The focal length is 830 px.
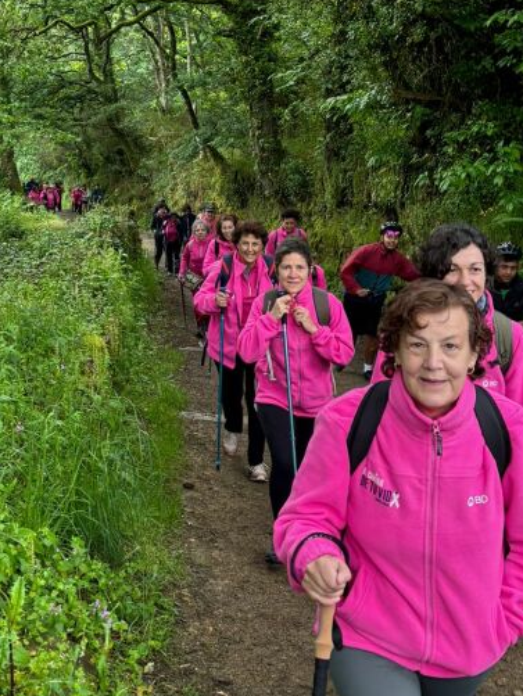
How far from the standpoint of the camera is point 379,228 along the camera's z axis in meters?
13.7

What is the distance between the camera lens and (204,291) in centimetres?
746

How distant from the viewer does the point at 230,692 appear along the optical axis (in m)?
4.46

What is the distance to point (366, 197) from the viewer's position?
14.5 metres

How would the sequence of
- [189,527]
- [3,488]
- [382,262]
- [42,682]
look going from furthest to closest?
[382,262], [189,527], [3,488], [42,682]

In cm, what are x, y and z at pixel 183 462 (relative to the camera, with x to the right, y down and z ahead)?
(-71, 100, 769)

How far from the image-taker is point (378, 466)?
8.68 feet

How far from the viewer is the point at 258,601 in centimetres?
547

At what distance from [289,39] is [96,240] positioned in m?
5.38

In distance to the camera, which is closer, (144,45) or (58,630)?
(58,630)

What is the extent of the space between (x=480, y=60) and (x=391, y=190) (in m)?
2.94

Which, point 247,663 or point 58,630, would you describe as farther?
point 247,663

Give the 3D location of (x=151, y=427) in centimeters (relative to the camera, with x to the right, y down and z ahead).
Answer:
(-103, 71, 787)

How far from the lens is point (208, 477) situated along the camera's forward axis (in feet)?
24.7

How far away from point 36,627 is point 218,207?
60.9 ft

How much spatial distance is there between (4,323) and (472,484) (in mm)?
5575

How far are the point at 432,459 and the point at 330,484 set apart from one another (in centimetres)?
33

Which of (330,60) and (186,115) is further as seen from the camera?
(186,115)

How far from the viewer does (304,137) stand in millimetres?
17938

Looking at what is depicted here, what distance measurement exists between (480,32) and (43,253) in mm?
7588

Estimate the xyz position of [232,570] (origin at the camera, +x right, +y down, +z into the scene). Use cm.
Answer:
(-21, 145, 582)

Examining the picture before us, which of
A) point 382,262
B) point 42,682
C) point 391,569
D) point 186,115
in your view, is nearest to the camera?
point 391,569

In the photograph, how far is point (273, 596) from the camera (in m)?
5.55
